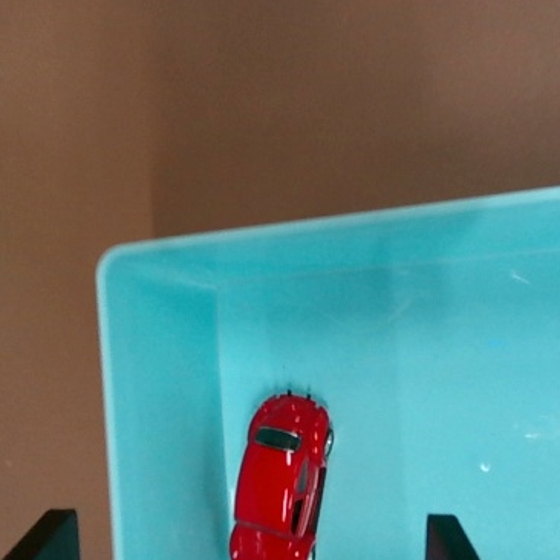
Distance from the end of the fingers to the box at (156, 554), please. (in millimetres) roughly 137 millimeters
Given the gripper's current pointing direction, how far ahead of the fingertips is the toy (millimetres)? Roughly 138 millimeters.
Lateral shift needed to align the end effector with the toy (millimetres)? Best guess: 5 millimeters right.
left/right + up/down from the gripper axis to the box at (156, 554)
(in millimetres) The gripper should go 54 millimeters left and 67 millimeters down.
